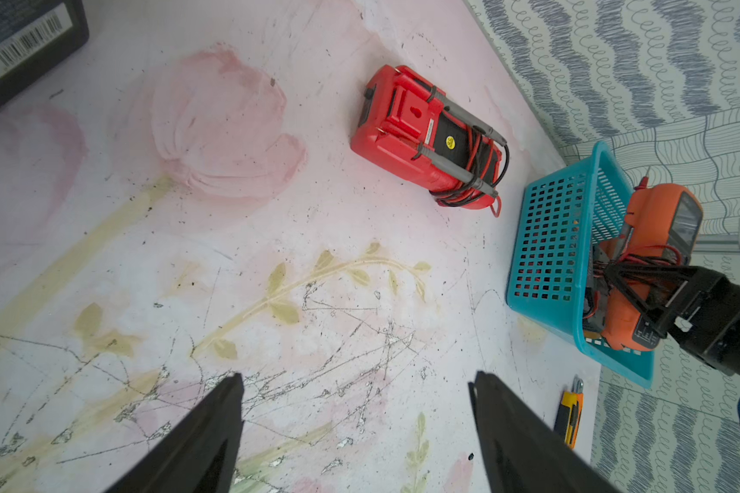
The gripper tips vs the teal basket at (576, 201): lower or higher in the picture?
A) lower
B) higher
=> A
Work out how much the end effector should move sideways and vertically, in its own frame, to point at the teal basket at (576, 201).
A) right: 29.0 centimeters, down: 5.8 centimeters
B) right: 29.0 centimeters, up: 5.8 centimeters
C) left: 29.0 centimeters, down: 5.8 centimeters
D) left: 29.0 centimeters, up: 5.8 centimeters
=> A
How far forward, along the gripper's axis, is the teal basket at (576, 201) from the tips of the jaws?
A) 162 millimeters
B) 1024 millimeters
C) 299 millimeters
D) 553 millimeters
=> C
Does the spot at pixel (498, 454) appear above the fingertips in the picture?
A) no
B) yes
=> A
